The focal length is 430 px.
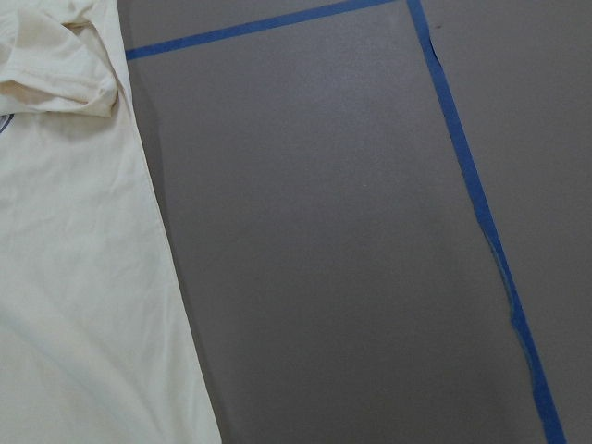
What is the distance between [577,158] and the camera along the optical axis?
0.926 ft

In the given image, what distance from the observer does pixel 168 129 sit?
322mm

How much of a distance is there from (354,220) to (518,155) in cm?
11.8

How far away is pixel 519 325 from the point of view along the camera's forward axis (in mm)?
256

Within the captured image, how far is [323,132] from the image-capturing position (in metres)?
0.308

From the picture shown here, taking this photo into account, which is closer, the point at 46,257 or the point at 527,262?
the point at 527,262

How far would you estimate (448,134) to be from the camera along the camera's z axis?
11.69 inches

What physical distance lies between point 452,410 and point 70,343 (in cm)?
24.1

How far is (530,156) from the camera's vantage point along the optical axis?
0.939 ft

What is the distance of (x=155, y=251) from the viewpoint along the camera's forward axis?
0.292 m

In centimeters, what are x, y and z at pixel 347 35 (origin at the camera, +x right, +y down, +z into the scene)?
(3.9, -14.3, 33.0)

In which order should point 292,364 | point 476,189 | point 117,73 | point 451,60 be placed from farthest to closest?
point 117,73, point 451,60, point 476,189, point 292,364

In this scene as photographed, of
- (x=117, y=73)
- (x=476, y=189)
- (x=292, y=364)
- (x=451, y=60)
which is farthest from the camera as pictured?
(x=117, y=73)

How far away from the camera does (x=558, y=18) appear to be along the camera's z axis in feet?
1.034

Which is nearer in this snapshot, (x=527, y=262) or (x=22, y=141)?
(x=527, y=262)

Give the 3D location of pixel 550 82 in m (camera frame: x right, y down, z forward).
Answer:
(0.179, -0.097, 0.301)

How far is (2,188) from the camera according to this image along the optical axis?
31.8 cm

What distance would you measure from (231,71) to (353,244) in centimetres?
16.6

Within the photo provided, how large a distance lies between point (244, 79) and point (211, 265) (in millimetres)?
145

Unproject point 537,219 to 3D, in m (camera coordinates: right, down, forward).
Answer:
(0.154, -0.001, 0.273)

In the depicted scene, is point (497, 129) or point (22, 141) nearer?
point (497, 129)

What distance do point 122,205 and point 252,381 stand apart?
15.3 centimetres

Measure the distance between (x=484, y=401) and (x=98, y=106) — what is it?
33.0 cm
